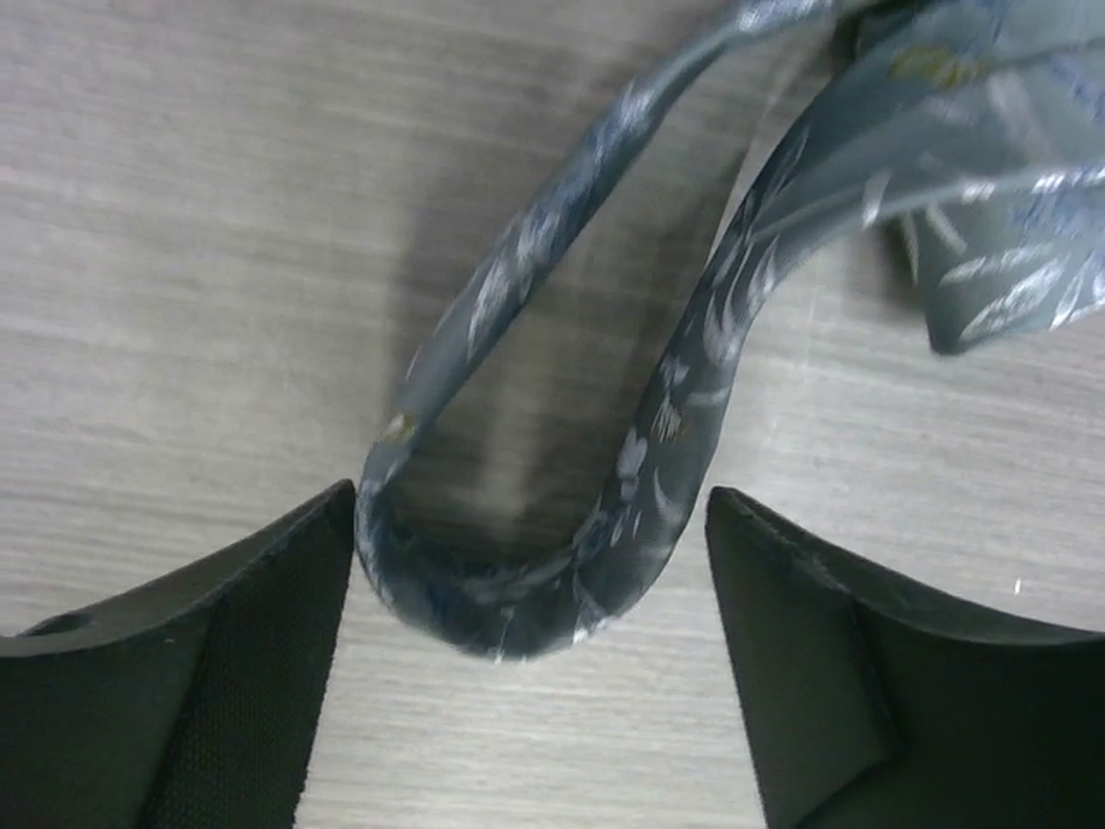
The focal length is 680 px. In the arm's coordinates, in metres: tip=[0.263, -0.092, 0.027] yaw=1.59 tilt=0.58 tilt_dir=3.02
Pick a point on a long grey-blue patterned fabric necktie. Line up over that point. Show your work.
Long grey-blue patterned fabric necktie: pixel (960, 137)
Spot straight below the gripper: (533, 472)
Gap right in the image ≈ 0.065 m
Gap up in the image ≈ 0.073 m
Image right, in the arm's axes = (cos(yaw), sin(yaw)) = (cos(1.59), sin(1.59)) = (-0.019, 1.000)
Image up, in the arm's axes = (-sin(yaw), cos(yaw)) = (-1.000, -0.019)
Move = gap right × image right + gap up × image up = 0.065 × (-0.019, 1.000) + 0.073 × (-1.000, -0.019) = (-0.074, 0.064) m
Goal = tip + move = (0.263, -0.092) + (-0.074, 0.064) = (0.189, -0.028) m
Length of the move = √((-0.074)² + 0.064²) = 0.098 m
Lined up already (within 0.02 m)? 0.098 ≥ 0.02, so no
